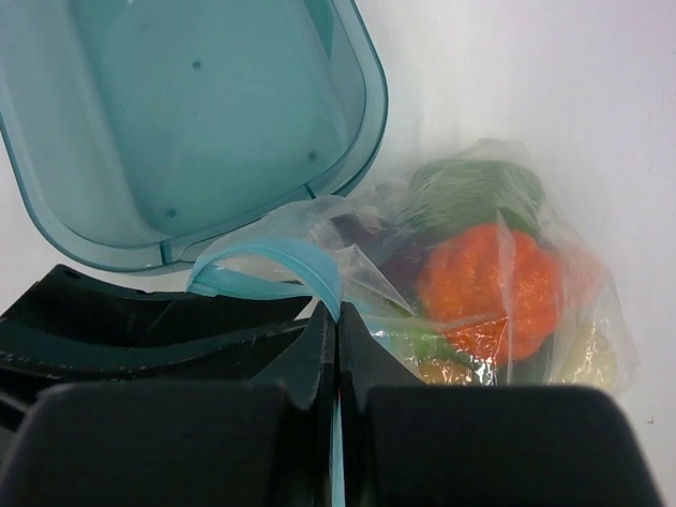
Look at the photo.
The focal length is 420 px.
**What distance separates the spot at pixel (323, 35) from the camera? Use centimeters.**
33.4 centimeters.

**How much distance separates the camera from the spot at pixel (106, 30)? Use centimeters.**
38.2 centimeters.

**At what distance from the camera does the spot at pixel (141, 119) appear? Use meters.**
0.367 meters.

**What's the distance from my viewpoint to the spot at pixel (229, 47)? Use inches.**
14.7 inches.

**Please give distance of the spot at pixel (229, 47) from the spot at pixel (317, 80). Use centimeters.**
8.6 centimeters.

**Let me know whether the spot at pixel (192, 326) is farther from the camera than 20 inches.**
No.

